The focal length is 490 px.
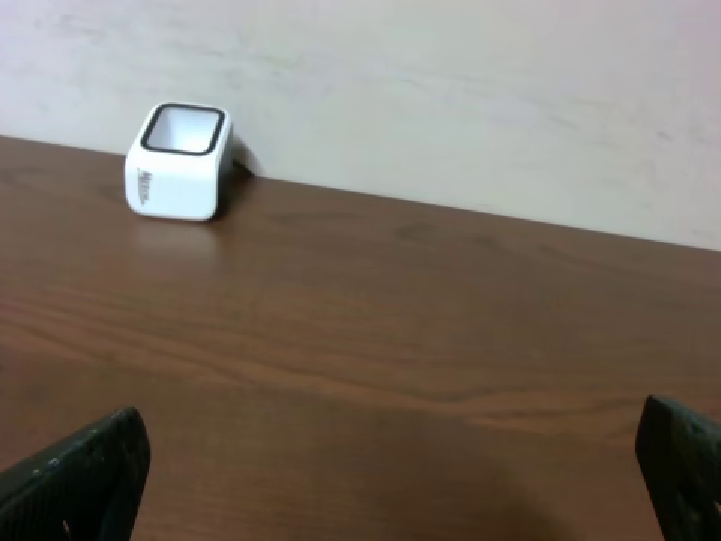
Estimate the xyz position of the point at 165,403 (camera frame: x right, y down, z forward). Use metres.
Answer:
(-0.120, 0.082, 0.306)

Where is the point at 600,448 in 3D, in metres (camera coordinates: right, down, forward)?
(0.159, 0.118, 0.314)

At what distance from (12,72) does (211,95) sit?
0.23 m

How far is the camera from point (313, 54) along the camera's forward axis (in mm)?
548

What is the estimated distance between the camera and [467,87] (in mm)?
548

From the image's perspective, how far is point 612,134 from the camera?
556 millimetres

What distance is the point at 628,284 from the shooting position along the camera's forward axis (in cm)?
50.8

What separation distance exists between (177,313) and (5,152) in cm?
38.8

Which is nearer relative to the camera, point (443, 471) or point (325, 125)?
point (443, 471)

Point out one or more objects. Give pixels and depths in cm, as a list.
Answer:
- pale wall (509, 90): 54.4 cm

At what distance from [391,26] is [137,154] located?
294 mm

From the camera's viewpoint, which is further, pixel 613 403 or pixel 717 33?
pixel 717 33

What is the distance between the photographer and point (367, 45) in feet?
1.76

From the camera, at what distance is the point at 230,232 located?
496 millimetres

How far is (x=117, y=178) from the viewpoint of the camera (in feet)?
1.86

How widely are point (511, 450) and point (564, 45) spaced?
1.422 ft

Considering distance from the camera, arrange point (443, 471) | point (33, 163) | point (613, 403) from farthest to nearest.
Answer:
point (33, 163) > point (613, 403) > point (443, 471)

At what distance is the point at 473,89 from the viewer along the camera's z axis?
0.55 m
